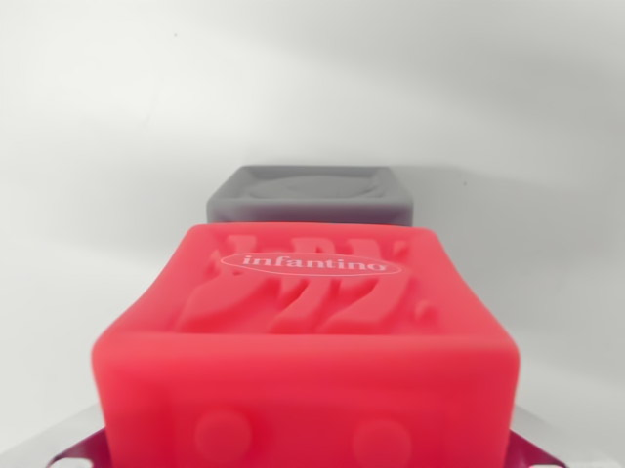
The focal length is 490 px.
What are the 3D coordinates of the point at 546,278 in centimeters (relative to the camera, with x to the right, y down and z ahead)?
(8.5, 1.6, 18.7)

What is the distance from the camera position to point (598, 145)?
0.173 m

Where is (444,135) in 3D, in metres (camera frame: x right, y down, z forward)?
(0.044, -0.035, 0.173)

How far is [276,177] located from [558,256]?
0.108 meters

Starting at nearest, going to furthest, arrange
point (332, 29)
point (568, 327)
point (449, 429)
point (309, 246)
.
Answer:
point (449, 429) → point (309, 246) → point (332, 29) → point (568, 327)

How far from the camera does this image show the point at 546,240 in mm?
183

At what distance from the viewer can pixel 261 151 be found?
17.6cm

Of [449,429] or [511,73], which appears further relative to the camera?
[511,73]

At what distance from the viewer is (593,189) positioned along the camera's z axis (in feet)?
0.582

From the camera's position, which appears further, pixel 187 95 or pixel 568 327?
pixel 568 327

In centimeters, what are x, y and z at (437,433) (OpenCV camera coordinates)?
(1.8, 3.0, 7.4)

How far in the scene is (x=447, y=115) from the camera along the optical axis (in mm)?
171

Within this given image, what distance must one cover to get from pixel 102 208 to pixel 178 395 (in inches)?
5.25

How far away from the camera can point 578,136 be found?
17.2 centimetres

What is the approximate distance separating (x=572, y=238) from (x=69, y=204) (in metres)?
0.185

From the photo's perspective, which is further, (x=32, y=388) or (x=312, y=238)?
(x=32, y=388)

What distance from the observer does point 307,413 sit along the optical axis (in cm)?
7.1

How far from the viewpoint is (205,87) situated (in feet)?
0.559

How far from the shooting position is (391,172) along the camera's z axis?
177 mm

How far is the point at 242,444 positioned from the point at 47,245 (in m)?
0.151

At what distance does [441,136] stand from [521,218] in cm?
4.3

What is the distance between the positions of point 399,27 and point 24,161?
14.0cm

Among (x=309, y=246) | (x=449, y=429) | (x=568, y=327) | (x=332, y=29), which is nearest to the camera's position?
(x=449, y=429)
